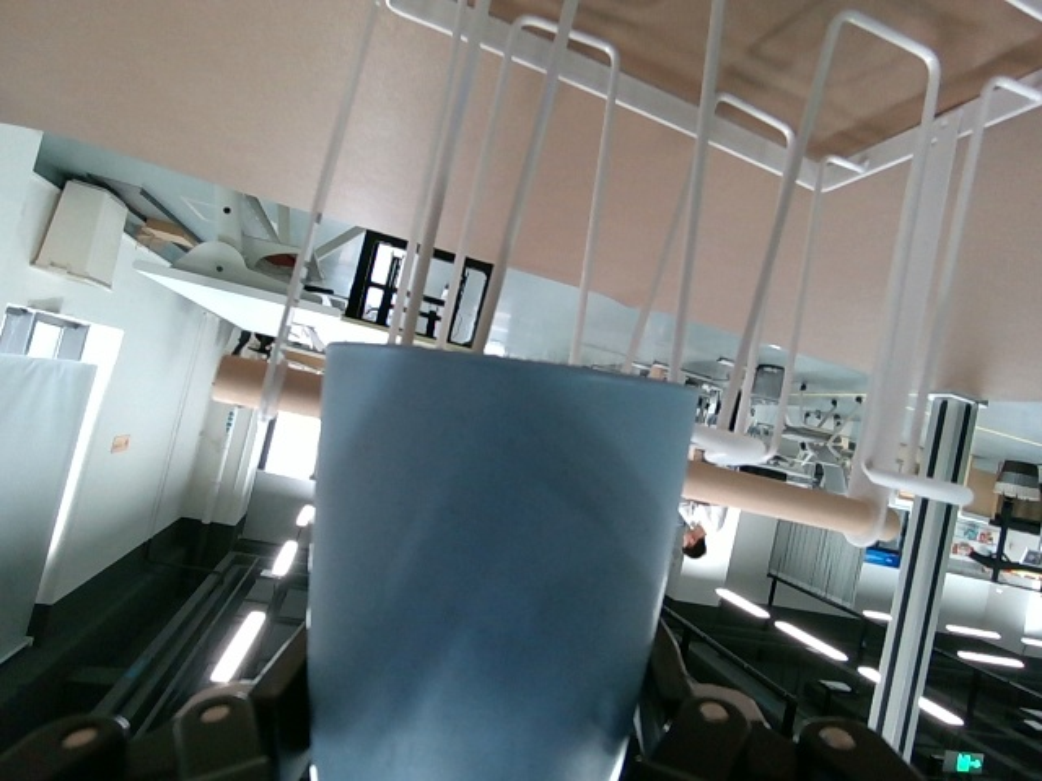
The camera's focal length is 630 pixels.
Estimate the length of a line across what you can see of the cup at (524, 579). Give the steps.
True size ~ 6.4 cm
Edge pixels: (312, 558), (662, 593)
Size in pixels = sqrt((662 - 312)**2 + (593 - 558)**2) = 352 px
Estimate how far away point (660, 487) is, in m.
0.109
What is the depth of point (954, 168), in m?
0.288
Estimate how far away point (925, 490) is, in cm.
18.7
